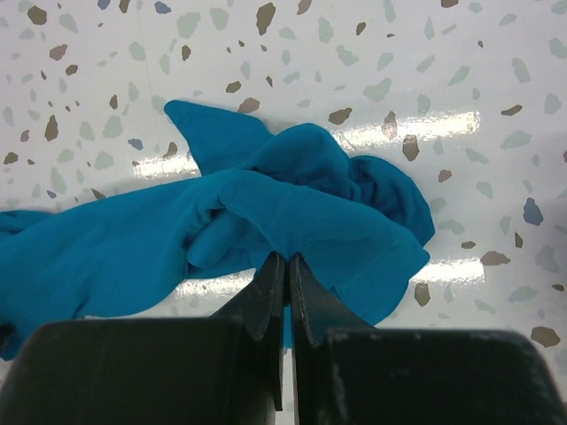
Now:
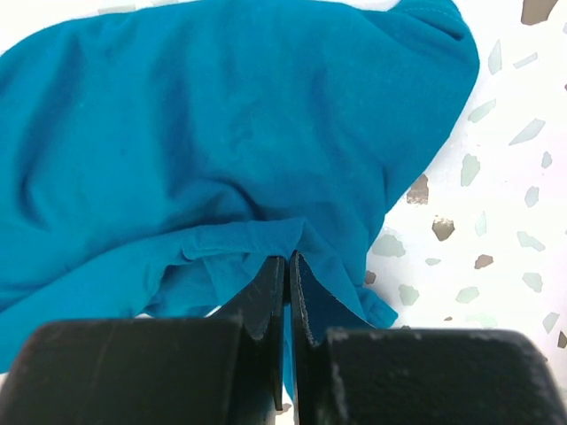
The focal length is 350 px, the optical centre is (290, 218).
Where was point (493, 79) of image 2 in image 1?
[429, 42]
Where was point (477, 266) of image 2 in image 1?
[440, 180]
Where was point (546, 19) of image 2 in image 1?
[456, 3]
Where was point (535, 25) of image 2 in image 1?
[450, 7]
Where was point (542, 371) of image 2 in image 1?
on the gripper
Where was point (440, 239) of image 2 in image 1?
[410, 160]
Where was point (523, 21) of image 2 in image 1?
[442, 6]
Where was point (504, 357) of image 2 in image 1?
on the gripper
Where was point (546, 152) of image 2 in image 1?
[474, 88]
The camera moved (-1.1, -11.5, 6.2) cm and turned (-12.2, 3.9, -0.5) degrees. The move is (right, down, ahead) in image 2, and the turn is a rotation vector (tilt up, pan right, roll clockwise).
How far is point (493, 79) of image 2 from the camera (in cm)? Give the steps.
In image 1: (429, 42)
Lens distortion: small
With the camera's turn undone = (429, 42) rotated by (12.2, -3.9, 0.5) degrees = (422, -56)
Parallax in y = -56 - 79 = -135 px
Pixels from centre = -56 - 218 = -274 px
Depth = (focal length * move down - pixels from centre * move ahead) / parallax = (350 * (-11.5) - (-274) * 6.2) / (-135) = (-4025 - (-1698.8)) / (-135) = -2326.2 / (-135) = 17.2 cm
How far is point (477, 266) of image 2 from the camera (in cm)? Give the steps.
In image 1: (440, 180)
Lens distortion: small
With the camera's turn undone = (440, 180) rotated by (12.2, -3.9, 0.5) degrees = (419, 105)
Parallax in y = 105 - 266 = -161 px
Pixels from centre = 105 - 218 = -113 px
Depth = (focal length * move down - pixels from centre * move ahead) / parallax = (350 * (-11.5) - (-113) * 6.2) / (-161) = (-4025 - (-700.6)) / (-161) = -3324.4 / (-161) = 20.6 cm
